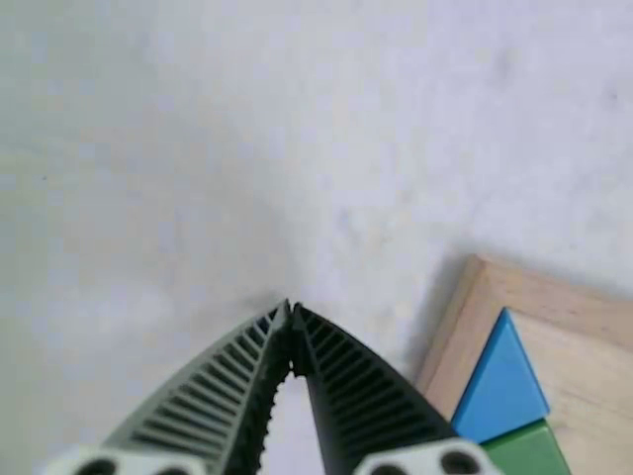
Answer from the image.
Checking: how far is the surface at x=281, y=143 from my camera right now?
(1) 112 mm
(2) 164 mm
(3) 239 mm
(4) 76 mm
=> (1)
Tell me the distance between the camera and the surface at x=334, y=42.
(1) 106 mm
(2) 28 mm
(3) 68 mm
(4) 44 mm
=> (1)
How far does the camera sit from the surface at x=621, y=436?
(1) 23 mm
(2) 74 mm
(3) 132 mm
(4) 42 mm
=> (3)
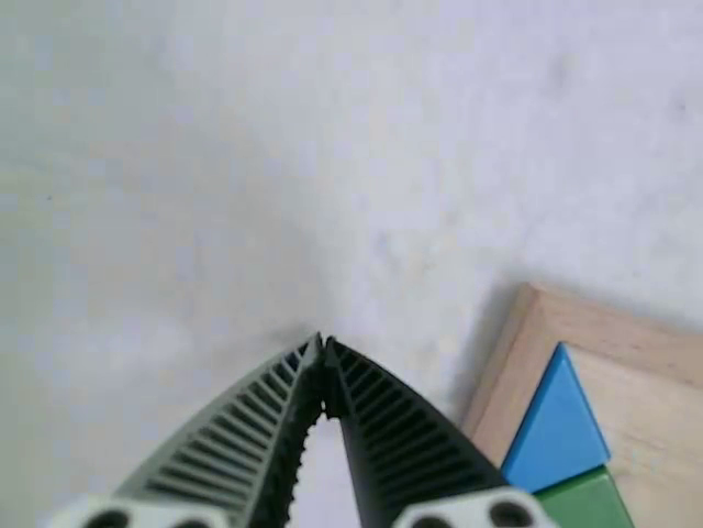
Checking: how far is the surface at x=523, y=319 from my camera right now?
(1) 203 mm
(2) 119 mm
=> (2)
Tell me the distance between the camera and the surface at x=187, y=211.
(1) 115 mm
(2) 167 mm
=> (1)
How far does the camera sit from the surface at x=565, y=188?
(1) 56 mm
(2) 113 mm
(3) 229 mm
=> (2)
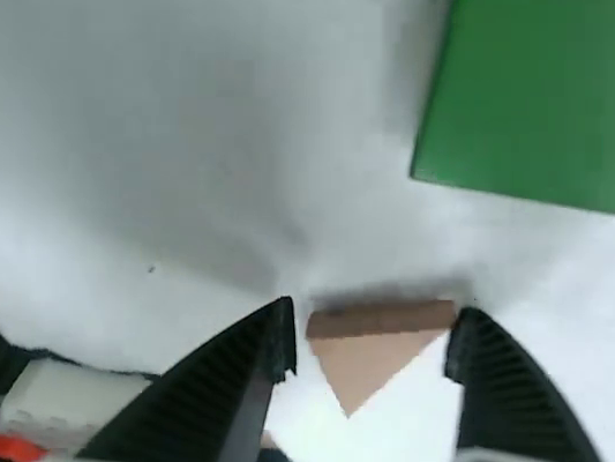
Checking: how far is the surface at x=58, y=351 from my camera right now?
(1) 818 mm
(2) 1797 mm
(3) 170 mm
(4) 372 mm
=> (3)
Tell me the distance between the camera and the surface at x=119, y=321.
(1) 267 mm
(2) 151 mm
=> (2)
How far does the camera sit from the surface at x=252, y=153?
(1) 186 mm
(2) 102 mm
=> (2)
